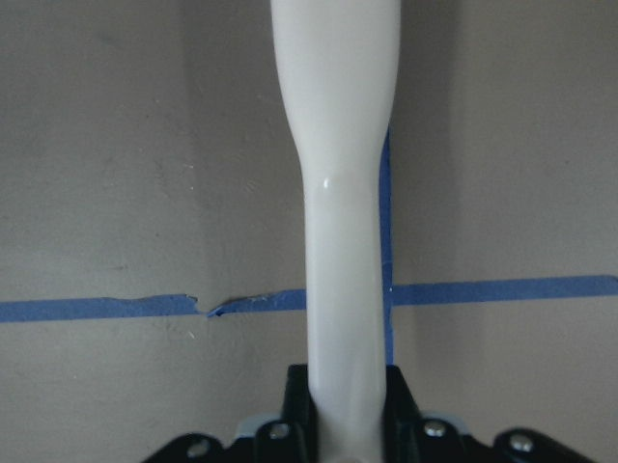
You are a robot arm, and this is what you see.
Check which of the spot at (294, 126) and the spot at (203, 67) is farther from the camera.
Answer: spot at (203, 67)
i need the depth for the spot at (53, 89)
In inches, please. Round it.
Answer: 7
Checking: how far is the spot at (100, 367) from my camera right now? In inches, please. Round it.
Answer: 8
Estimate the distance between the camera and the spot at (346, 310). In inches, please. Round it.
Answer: 5
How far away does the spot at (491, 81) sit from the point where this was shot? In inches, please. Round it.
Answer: 7
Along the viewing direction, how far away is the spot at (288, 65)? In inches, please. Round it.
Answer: 5
